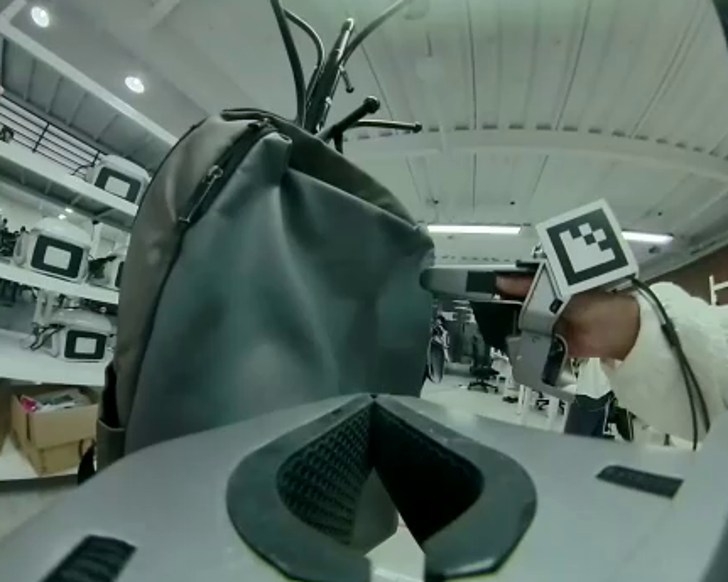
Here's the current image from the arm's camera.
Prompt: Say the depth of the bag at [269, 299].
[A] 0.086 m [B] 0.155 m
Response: [B]

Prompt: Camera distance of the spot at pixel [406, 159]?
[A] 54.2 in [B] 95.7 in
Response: [B]

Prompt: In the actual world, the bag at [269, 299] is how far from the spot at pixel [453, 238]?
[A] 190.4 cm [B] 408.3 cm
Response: [B]

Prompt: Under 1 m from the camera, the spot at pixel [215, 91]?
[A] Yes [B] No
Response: [B]

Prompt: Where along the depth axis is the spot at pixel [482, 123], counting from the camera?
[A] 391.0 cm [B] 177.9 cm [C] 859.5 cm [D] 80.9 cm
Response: [B]

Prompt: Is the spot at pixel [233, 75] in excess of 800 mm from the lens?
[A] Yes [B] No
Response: [A]

